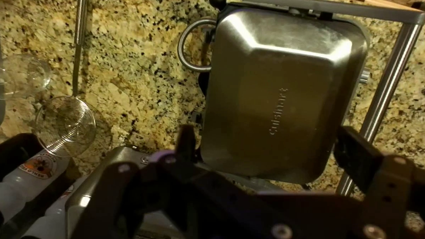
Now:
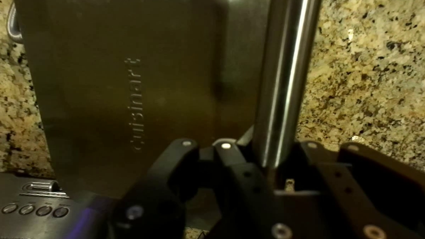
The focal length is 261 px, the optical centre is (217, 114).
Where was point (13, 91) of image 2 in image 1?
[145, 92]
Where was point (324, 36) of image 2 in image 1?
[374, 79]
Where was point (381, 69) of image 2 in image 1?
[415, 108]
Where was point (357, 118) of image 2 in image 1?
[391, 143]
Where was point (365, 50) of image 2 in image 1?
[404, 93]
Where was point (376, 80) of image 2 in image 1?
[410, 116]
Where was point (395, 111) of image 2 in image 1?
[423, 141]
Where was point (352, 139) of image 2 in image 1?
hidden
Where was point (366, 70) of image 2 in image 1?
[402, 107]
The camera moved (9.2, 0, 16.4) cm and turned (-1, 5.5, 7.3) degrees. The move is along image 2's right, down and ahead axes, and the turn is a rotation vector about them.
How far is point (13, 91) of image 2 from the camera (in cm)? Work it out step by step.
In image 1: (145, 92)
Lens distortion: small
With the camera's turn undone = (145, 92) rotated by (1, -5.5, -7.3) degrees = (115, 98)
Shift in x = 115 - 13 = 102 px
Pixels from centre = 115 - 217 = -102 px
Depth = (focal length · move right - pixels from centre · move ahead) / shift = (261 · 9.2 - (-102) · 16.4) / 102 = (2401.2 - (-1672.8)) / 102 = 4074 / 102 = 39.9 cm
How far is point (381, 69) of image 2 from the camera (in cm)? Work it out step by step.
In image 1: (415, 108)
Lens distortion: small
With the camera's turn undone = (415, 108) rotated by (1, -5.5, -7.3) degrees = (376, 82)
Shift in y = 82 - 69 = 13 px
Pixels from centre = 82 - 114 = -32 px
Depth = (focal length · move down - pixels from centre · move ahead) / shift = (261 · 0 - (-32) · 16.4) / 13 = (0 - (-524.8)) / 13 = 524.8 / 13 = 40.4 cm
